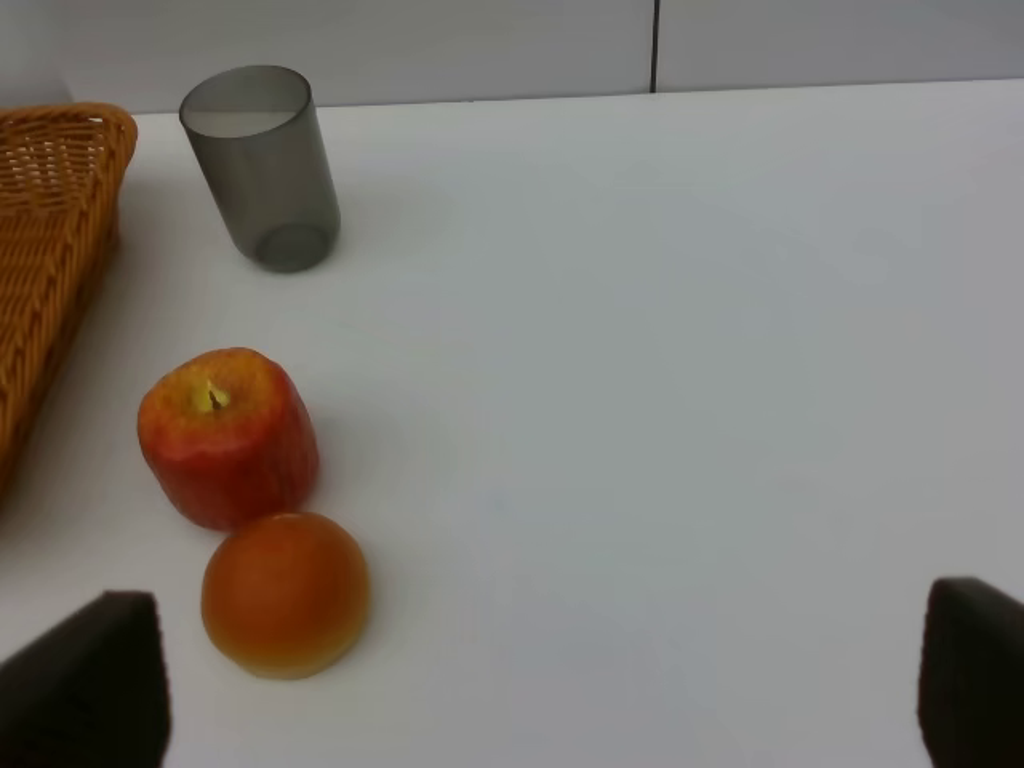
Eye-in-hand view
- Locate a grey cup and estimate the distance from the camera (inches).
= (260, 165), 19 inches
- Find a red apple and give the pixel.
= (229, 437)
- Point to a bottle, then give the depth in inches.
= no bottle visible
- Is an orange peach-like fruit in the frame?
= yes
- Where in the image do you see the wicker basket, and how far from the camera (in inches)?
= (48, 272), 18 inches
